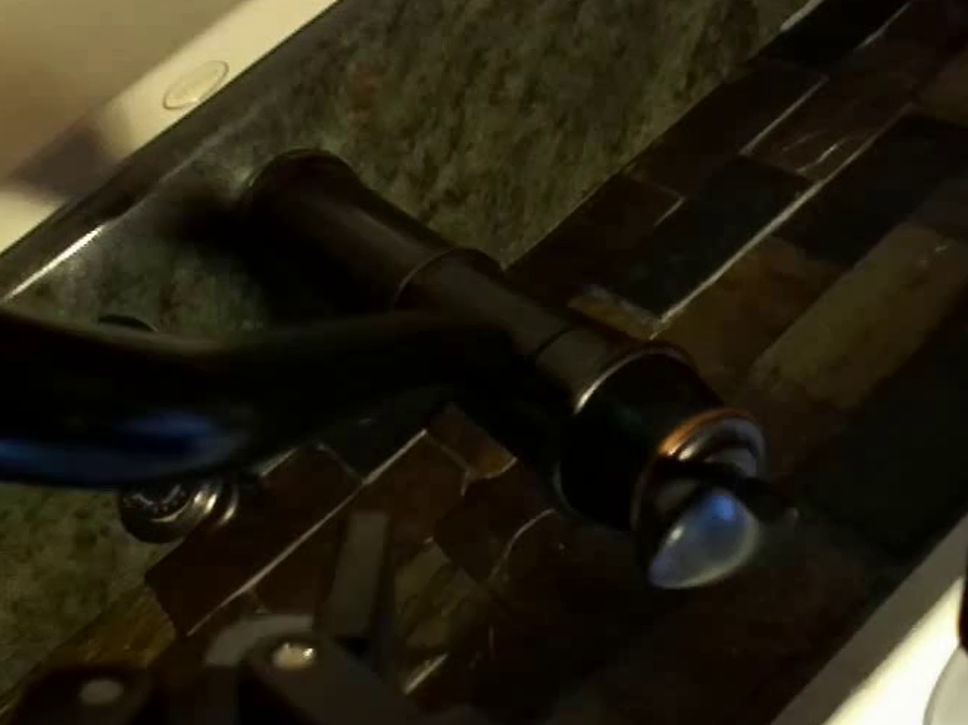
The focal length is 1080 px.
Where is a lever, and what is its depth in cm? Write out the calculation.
Pixel: (699, 540)
Opposite edges: (663, 589), (745, 507)
Size in the image = √((745 − 663)² + (589 − 507)²) = 116 px
Actual size ≈ 3.1 cm
Depth = focal length × actual size / size in the image = 1080 × 3.1 / 116 = 28.9 cm
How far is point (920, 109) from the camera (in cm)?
48.4
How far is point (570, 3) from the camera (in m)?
0.473
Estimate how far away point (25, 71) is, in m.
0.452
